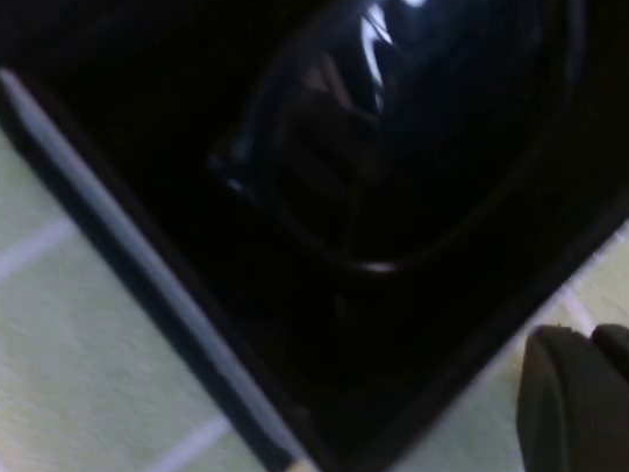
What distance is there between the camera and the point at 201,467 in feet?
0.374

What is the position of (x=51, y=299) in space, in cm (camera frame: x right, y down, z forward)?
(-4.2, 1.0, 11.3)

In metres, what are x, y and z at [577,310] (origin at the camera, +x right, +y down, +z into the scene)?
(0.049, 0.014, 0.132)

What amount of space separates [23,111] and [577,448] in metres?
0.081

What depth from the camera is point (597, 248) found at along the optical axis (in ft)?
0.297

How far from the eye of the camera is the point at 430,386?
0.082m

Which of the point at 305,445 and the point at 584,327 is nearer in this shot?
the point at 305,445

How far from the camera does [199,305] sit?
8.2cm

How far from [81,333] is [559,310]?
0.085m

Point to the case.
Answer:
[147,260]

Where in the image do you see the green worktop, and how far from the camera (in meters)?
[29,377], 0.111 meters

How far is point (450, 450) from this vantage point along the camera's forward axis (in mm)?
123

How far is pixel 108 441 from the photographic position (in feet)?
0.366

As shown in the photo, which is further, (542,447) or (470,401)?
(470,401)

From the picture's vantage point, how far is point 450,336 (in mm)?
86

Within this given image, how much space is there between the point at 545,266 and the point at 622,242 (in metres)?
0.057

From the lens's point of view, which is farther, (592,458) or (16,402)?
(16,402)

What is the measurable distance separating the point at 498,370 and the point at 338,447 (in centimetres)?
5.5

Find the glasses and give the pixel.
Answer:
(413, 120)

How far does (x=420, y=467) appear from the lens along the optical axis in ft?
0.397
